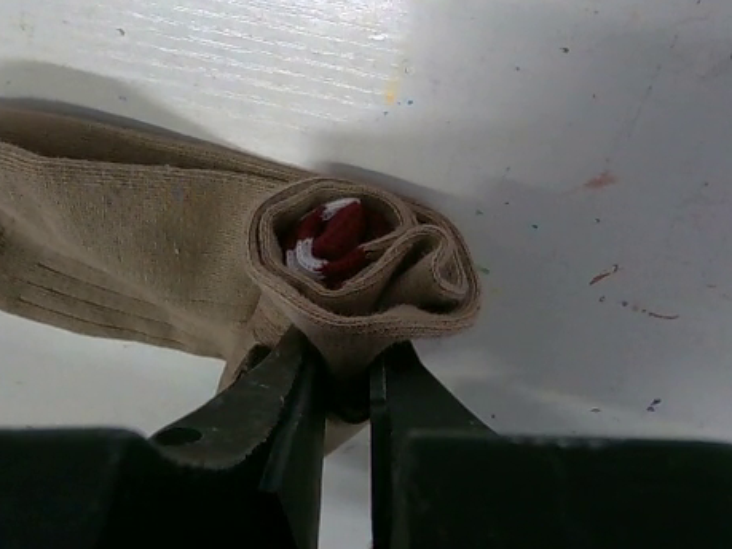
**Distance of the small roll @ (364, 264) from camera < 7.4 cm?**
No.

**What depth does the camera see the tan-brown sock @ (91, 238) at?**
Roughly 15.5 cm.

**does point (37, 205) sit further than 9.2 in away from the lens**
No.

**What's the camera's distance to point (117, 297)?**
Roughly 18.8 cm.

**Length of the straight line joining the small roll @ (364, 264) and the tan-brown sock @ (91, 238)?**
Roughly 7.1 cm.

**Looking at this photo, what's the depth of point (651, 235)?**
Roughly 13.6 cm.

